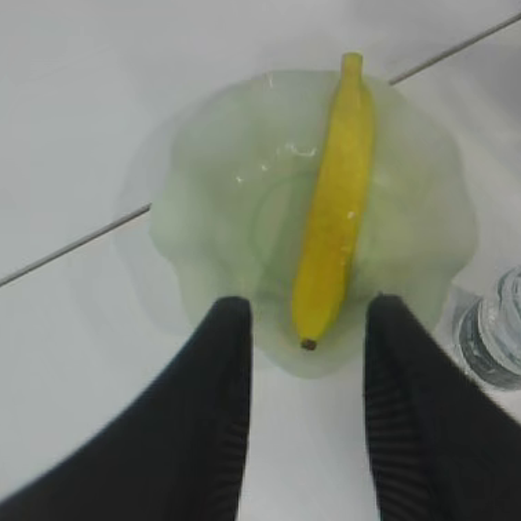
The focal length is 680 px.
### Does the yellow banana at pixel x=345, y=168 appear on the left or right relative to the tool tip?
Right for the yellow banana at pixel x=345, y=168.

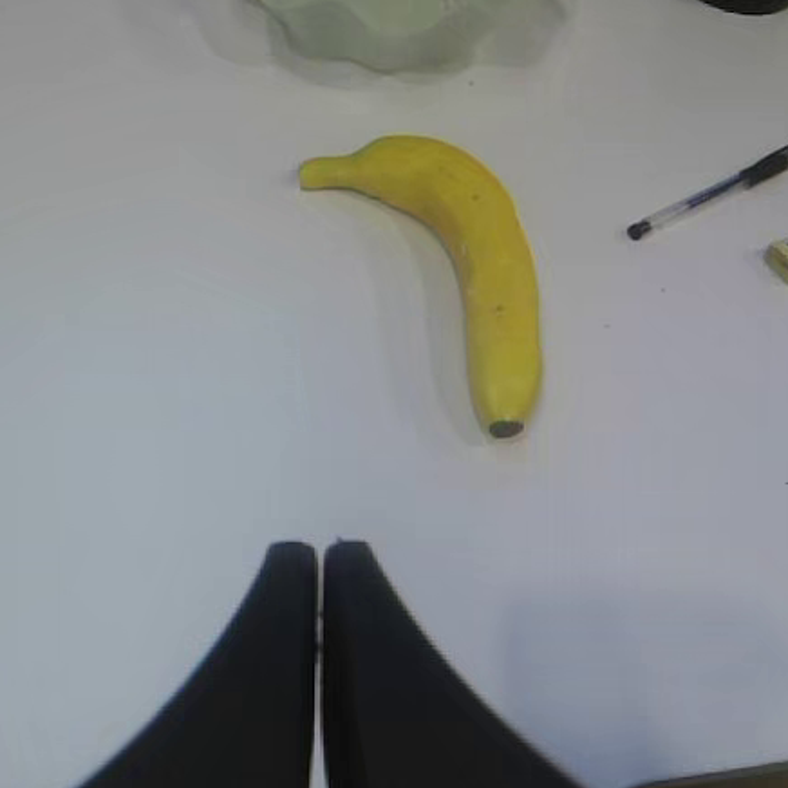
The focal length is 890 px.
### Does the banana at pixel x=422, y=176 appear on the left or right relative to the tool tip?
Right for the banana at pixel x=422, y=176.

